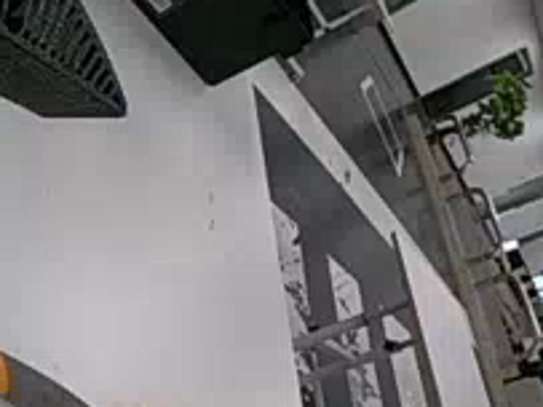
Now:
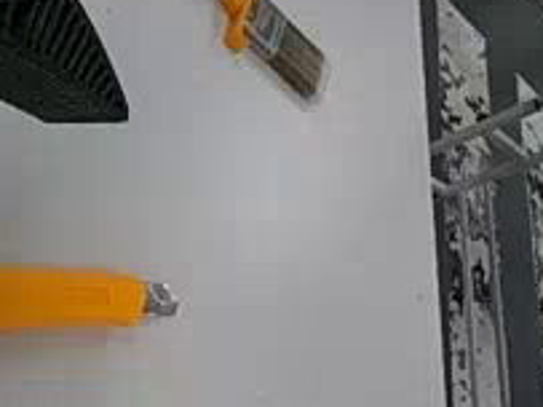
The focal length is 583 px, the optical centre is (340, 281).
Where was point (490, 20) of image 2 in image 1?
[296, 199]
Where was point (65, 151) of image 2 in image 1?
out of view
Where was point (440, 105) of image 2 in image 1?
hidden
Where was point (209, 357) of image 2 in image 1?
out of view
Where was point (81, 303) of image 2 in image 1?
out of view
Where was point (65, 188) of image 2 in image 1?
out of view
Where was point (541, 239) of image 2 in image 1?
out of view
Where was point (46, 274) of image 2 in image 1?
out of view
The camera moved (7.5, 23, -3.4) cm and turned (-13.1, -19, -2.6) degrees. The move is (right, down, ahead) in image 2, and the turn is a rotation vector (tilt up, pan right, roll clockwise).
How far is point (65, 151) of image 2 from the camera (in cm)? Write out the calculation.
Match in image 1: out of view, so can't triangulate
Depth ≈ 33.3 cm
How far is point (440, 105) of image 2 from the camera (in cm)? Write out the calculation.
Match in image 1: hidden, so can't triangulate
Depth ≈ 231.8 cm
